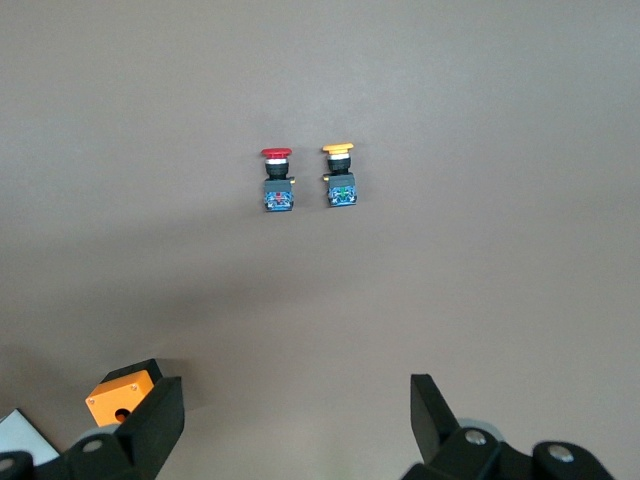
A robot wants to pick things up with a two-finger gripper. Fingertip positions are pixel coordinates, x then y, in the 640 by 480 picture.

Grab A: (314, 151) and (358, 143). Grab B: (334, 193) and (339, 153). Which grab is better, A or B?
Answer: A

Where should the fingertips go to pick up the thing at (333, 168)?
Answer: [[315, 178], [358, 171]]

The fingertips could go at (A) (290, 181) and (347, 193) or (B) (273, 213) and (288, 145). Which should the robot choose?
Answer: B

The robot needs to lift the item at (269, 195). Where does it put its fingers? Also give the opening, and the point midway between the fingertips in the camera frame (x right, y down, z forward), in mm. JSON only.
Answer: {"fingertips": [[257, 180], [303, 178]], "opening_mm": 58, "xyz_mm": [-54, -80, 502]}

